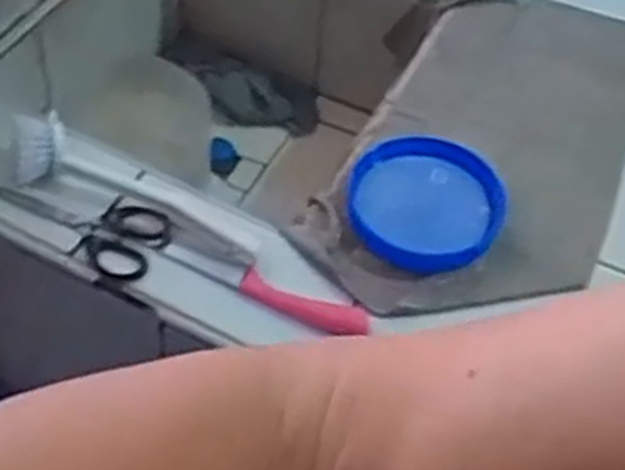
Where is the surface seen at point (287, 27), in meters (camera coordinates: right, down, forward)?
(-0.027, -0.229, 1.065)

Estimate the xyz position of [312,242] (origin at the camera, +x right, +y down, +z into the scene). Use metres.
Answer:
(0.000, 0.006, 0.747)

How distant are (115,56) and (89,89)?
42 millimetres

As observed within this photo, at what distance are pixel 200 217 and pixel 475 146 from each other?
0.240 metres

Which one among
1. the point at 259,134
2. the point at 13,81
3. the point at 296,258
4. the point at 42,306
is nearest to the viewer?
the point at 296,258

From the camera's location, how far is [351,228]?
29.86 inches

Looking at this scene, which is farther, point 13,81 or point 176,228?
point 13,81

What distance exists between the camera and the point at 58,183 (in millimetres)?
755

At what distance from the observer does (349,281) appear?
28.54 inches

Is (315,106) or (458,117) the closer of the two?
(458,117)

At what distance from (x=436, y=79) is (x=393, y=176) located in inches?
5.34

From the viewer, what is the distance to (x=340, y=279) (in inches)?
28.57

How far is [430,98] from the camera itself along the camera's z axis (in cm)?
84.8

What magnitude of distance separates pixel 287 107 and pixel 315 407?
0.772m

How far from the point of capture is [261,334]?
0.702m

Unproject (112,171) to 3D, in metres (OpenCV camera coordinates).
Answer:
(-0.155, -0.049, 0.753)

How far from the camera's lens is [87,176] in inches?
29.57

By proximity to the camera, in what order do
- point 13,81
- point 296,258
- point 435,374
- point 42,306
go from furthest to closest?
point 13,81 > point 42,306 > point 296,258 > point 435,374

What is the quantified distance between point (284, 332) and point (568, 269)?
0.223 m

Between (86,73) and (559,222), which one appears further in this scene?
(86,73)

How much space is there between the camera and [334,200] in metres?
0.796

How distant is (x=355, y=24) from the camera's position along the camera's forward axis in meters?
1.020

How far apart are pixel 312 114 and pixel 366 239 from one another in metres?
0.380
